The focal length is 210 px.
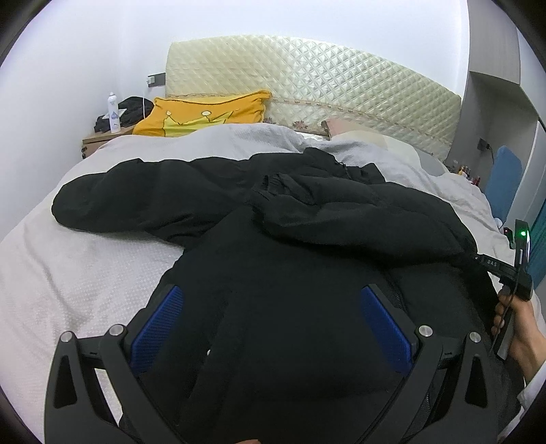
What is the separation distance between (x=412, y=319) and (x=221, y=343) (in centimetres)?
20.8

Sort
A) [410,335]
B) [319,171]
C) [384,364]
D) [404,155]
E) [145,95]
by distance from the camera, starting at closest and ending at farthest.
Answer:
[410,335]
[384,364]
[319,171]
[404,155]
[145,95]

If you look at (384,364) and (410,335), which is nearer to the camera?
(410,335)

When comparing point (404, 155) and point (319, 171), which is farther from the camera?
point (404, 155)

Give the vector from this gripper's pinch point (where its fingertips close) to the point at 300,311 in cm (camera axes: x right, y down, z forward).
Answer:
(2.9, 5.0, 6.3)

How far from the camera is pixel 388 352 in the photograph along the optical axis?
0.235ft

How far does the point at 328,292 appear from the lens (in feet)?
0.703

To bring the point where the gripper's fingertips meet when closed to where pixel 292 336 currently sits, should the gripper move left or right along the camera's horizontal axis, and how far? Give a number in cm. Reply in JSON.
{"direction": "right", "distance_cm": 2.0}

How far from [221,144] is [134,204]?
30.3 cm

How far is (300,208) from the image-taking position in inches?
10.54

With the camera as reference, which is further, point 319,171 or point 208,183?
point 319,171

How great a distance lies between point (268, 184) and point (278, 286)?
16.4cm

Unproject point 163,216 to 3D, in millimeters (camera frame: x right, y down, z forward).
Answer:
(-162, -15, 288)

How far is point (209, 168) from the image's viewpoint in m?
0.375

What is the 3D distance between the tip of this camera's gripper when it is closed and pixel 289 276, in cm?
10.6

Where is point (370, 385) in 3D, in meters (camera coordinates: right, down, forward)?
(0.086, 0.137, 0.126)

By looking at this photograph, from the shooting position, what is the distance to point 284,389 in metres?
0.128

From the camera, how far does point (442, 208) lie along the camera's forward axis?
0.285m

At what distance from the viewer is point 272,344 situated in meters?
0.162

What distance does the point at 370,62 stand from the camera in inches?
28.72

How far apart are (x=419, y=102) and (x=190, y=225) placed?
1.250 meters

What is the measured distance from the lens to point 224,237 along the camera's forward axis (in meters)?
0.283

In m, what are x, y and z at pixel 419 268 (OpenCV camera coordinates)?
(0.227, 0.065, 0.257)

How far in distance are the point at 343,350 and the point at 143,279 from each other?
26.4 cm

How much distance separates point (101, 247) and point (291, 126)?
3.269 ft

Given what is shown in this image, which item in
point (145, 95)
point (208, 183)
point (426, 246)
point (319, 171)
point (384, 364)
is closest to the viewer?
point (384, 364)

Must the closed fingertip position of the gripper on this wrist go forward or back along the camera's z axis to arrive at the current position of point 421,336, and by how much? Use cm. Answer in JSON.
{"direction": "back", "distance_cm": 7.1}
